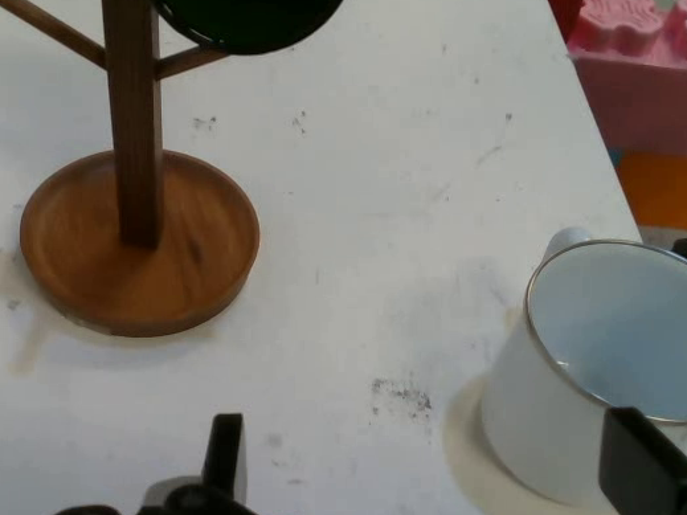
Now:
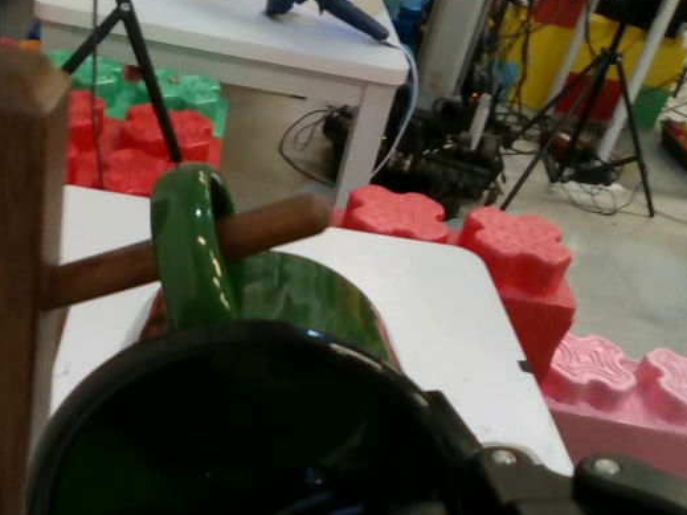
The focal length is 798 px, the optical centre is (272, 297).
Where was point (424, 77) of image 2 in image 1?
out of view
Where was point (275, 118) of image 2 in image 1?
out of view
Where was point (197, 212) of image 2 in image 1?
out of view
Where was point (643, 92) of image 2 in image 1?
out of view
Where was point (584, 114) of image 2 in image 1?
out of view
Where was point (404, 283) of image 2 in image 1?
out of view
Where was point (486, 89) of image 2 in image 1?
out of view
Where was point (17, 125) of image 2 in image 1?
out of view
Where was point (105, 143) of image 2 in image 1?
out of view
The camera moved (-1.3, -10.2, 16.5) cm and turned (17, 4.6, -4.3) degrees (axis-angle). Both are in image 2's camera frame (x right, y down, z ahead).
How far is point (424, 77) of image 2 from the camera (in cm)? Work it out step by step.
In image 1: out of view, so can't triangulate
Estimated depth ≈ 214.4 cm
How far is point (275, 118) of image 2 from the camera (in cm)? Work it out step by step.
In image 1: out of view, so can't triangulate
Estimated depth ≈ 263.2 cm
